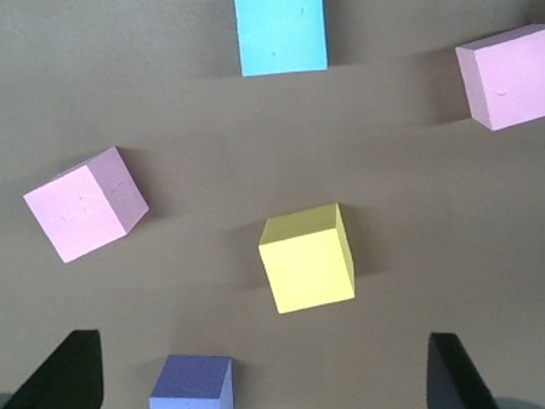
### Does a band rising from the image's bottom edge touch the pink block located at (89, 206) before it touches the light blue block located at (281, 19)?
yes

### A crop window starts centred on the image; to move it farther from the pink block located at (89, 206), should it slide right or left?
right

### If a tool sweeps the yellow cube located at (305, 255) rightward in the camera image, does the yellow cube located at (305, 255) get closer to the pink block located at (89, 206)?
no

